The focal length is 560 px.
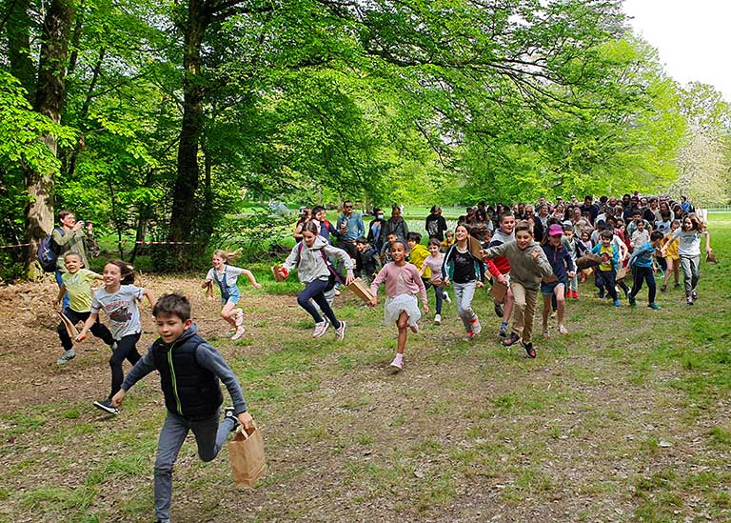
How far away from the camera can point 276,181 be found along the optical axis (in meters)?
16.9

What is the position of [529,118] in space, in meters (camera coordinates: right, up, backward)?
(5.00, 4.35, -17.16)

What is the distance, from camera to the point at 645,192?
1233 inches

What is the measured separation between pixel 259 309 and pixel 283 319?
4.19ft

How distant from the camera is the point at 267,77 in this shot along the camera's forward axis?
13547 millimetres

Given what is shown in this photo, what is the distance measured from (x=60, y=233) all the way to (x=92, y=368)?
7.95 feet

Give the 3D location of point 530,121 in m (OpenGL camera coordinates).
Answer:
(5.09, 4.31, -17.36)

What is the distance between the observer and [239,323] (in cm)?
991

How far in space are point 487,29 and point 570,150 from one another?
4.38m

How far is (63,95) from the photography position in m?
12.8

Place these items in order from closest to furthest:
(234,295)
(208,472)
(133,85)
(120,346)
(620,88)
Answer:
1. (208,472)
2. (120,346)
3. (234,295)
4. (133,85)
5. (620,88)

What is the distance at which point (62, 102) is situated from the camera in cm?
1279

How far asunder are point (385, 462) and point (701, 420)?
3.23 metres

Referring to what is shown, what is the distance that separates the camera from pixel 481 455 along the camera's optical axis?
5.08m

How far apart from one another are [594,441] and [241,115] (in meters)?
13.0

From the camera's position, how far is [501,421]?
5848mm

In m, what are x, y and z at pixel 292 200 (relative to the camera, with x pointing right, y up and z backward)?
(-2.24, 1.88, -17.34)

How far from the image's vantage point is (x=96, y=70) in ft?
48.5

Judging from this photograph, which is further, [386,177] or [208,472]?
[386,177]

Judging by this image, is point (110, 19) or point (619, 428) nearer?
point (619, 428)

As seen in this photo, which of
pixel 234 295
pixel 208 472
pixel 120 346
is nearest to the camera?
pixel 208 472

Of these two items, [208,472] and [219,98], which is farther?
[219,98]

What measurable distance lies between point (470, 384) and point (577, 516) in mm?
3015
